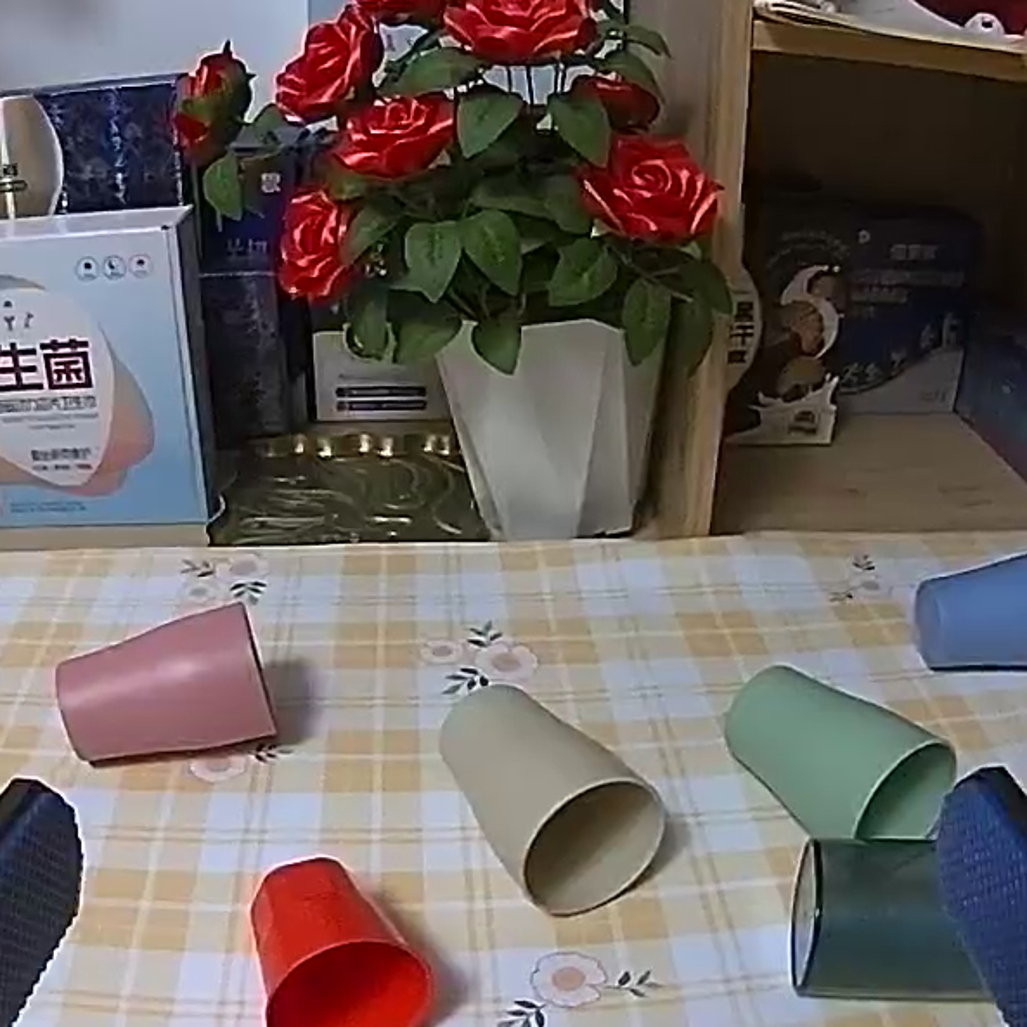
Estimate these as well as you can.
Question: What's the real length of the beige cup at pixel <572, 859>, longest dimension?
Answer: The estimated length of the beige cup at pixel <572, 859> is 11.6 centimeters.

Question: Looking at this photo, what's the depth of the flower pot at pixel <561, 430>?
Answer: Measured from the camera, the flower pot at pixel <561, 430> is 71.2 centimeters away.

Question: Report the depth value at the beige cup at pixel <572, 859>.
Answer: From the lens, the beige cup at pixel <572, 859> is about 46.4 centimeters away.

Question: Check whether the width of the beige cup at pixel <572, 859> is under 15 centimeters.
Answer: yep

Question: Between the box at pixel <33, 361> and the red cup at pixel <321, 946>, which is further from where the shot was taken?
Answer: Of the red cup at pixel <321, 946> and the box at pixel <33, 361>, the one with the larger depth is the box.

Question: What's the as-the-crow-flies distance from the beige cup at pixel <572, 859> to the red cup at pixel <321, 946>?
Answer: The estimated distance from the red cup at pixel <321, 946> to the beige cup at pixel <572, 859> is 15.0 centimeters.

